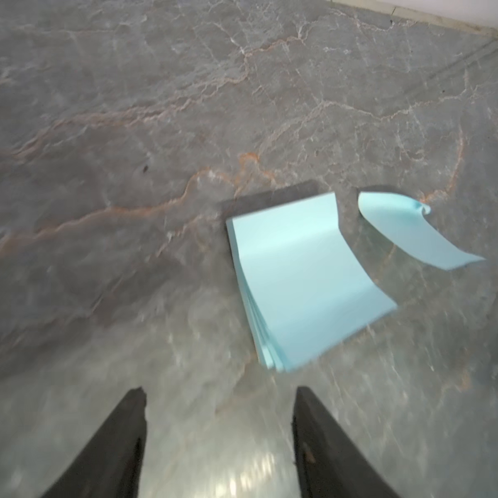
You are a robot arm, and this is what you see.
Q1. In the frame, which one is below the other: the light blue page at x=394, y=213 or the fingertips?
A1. In the frame, the fingertips are below the light blue page at x=394, y=213.

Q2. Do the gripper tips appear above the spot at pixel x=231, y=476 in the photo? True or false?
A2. True.

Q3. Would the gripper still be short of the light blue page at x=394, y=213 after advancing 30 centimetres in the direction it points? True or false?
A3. false

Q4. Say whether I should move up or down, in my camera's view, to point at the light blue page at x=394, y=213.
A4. To face the light blue page at x=394, y=213 head-on, the arm should shift in its camera frame up.

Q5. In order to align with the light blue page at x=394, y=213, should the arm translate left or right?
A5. Aligning the TCP with the light blue page at x=394, y=213 requires a shift to the right.

